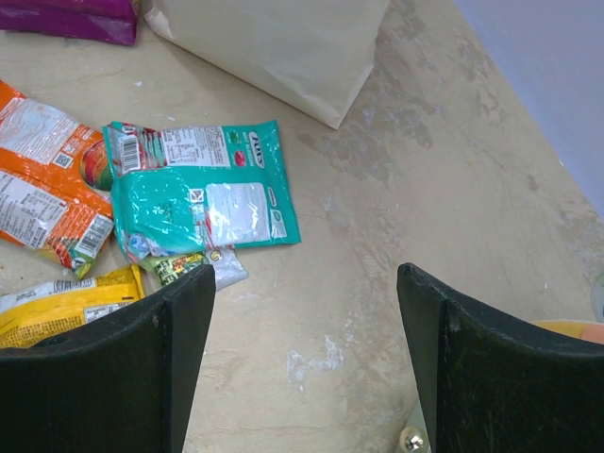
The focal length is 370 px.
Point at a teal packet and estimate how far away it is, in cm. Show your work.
Position in the image: (195, 189)
Edge pixels: (111, 193), (285, 173)
Size in pixels = √((285 - 111)² + (193 - 173)²) = 175 px
Physical size ≈ 16.8 cm
Depth = focal length × physical size / size in pixels = 370 × 16.8 / 175 = 35.5 cm
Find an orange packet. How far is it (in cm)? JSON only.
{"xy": [53, 214], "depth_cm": 30.8}
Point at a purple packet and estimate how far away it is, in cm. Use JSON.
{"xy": [108, 21], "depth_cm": 38.6}
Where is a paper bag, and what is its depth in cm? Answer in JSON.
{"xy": [305, 52], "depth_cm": 35.2}
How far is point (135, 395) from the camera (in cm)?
8.2
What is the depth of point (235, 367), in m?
0.34
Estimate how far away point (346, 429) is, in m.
0.34
